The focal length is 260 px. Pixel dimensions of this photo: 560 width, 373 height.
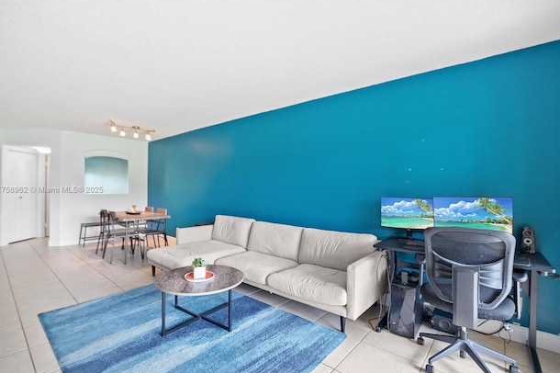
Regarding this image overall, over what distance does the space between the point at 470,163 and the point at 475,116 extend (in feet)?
1.52

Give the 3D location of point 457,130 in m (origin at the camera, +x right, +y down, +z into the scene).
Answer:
(1.78, -0.56, 2.66)

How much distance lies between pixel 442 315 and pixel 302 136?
2.73 metres

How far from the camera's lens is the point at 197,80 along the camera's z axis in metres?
3.14

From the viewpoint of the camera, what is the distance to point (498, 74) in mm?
2485

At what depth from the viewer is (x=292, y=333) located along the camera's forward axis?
95.4 inches

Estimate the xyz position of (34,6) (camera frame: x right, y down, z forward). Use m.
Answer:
(-1.72, -1.26, 1.86)

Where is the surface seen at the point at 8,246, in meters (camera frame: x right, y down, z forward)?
(-5.86, 1.30, 5.64)

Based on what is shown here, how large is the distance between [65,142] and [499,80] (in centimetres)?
780

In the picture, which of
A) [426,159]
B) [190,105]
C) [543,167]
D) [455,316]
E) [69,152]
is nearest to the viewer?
[455,316]

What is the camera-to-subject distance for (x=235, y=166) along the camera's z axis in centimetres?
482

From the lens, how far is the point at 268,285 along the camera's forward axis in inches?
114

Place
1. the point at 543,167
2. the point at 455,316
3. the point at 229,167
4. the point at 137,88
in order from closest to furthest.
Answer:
the point at 455,316 < the point at 543,167 < the point at 137,88 < the point at 229,167

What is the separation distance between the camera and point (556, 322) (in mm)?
2227

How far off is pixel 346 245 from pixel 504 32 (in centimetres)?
237

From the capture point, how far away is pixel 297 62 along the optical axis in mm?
2679

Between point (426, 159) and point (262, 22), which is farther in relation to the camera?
point (426, 159)

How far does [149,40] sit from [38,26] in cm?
79

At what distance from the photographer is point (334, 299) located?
7.90 feet

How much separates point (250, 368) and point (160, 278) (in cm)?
123

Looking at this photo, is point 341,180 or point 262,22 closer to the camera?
point 262,22

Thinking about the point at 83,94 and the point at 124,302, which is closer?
the point at 124,302

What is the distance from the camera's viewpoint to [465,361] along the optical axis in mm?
2058
